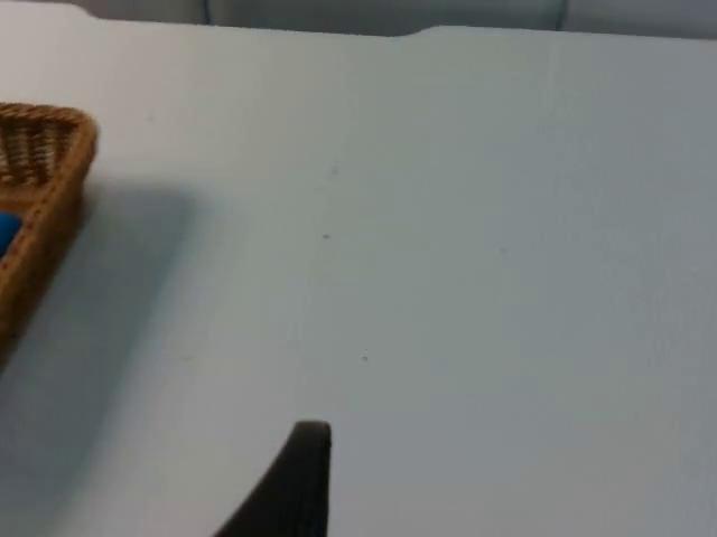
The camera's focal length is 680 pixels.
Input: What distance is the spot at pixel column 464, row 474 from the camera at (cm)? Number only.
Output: 40.6
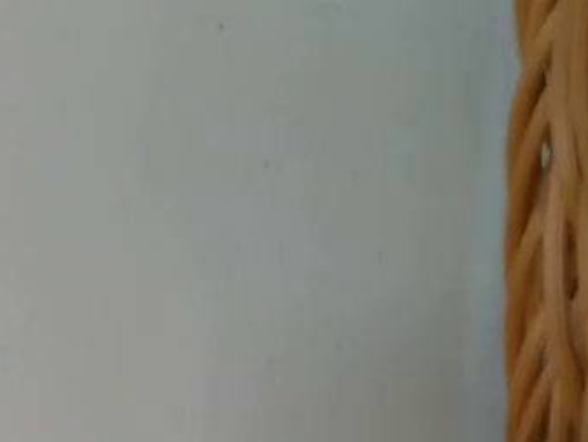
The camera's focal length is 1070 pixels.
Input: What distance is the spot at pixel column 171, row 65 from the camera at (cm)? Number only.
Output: 19.7
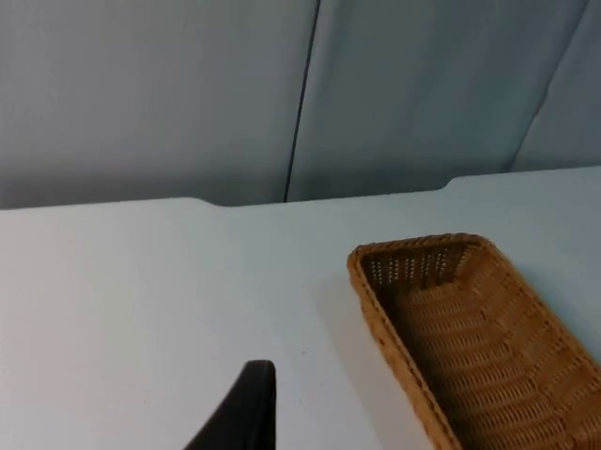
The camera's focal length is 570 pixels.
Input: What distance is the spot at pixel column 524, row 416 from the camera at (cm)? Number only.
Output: 58.0
